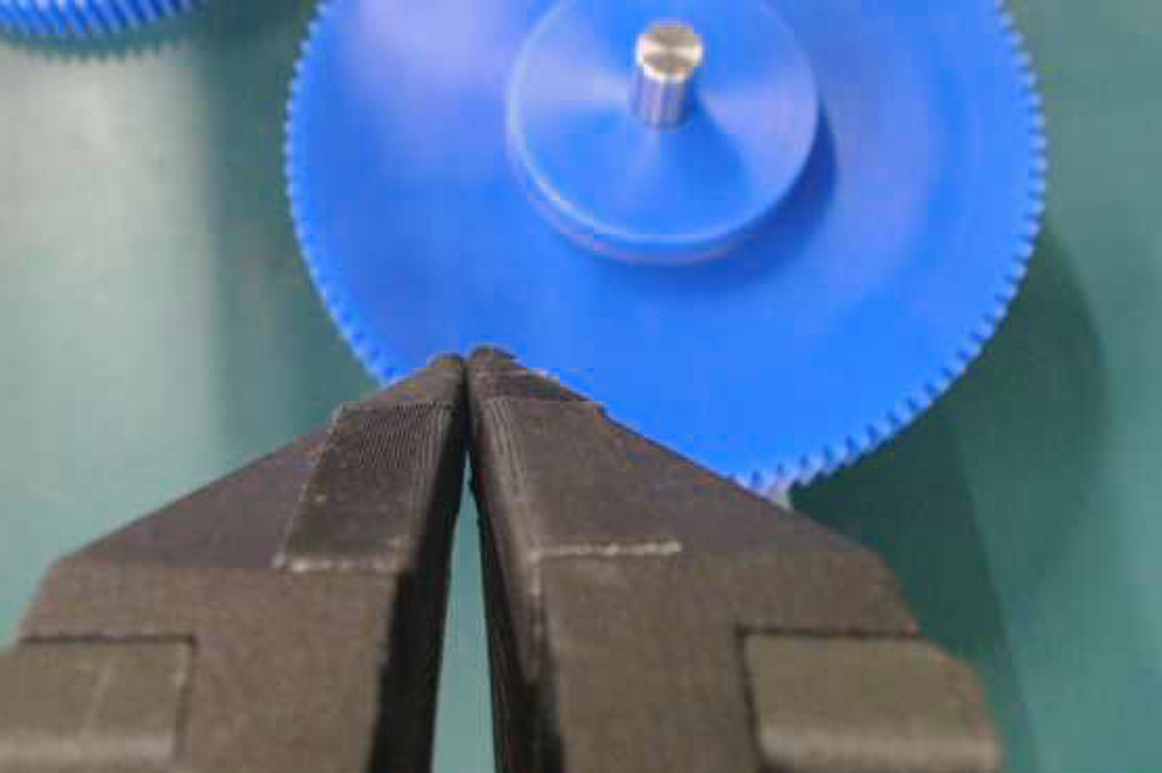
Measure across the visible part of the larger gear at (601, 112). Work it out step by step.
True size ≈ 14.9 cm
Edge pixels: (314, 29), (1032, 239)
Size in pixels = √((1032 - 314)² + (239 - 29)²) = 748 px
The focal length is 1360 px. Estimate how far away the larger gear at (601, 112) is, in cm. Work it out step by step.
Depth = focal length · true size / size in pixels = 1360 · 14.9 / 748 = 27.1 cm
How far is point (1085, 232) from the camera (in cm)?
31.6
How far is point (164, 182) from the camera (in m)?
0.333
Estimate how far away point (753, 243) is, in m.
0.262
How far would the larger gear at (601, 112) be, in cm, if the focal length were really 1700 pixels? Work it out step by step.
Depth = focal length · true size / size in pixels = 1700 · 14.9 / 748 = 33.9 cm
